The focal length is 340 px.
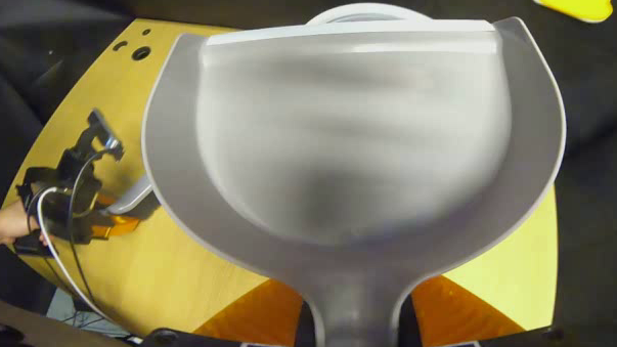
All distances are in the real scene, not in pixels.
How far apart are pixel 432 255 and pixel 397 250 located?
0.020 m

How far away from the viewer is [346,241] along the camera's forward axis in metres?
0.164

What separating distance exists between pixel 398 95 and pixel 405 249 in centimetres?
9.4

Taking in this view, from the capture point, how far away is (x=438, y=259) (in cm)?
12.5

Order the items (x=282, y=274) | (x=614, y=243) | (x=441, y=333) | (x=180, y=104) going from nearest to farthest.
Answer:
1. (x=441, y=333)
2. (x=282, y=274)
3. (x=180, y=104)
4. (x=614, y=243)

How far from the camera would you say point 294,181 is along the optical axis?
17.7 centimetres

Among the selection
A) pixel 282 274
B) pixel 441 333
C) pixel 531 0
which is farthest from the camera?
pixel 531 0

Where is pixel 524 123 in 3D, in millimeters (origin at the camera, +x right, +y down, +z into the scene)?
(113, -26, 142)

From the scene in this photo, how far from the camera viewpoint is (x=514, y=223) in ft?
0.371

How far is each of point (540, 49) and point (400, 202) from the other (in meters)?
0.563

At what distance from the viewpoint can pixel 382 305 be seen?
0.109 m

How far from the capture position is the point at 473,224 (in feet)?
0.450

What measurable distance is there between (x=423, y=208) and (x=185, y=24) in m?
0.768

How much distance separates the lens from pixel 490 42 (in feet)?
0.513

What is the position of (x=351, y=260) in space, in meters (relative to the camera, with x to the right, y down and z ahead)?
(0.018, 0.046, 0.145)

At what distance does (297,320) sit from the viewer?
10.3cm

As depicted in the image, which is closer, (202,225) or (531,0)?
(202,225)

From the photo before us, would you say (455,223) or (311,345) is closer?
(311,345)

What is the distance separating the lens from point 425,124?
0.169 m

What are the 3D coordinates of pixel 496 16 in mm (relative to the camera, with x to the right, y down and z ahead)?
(319, -295, 428)

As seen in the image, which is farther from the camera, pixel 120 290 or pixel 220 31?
pixel 220 31

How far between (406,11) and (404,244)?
0.423 m

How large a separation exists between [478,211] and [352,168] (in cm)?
7.1
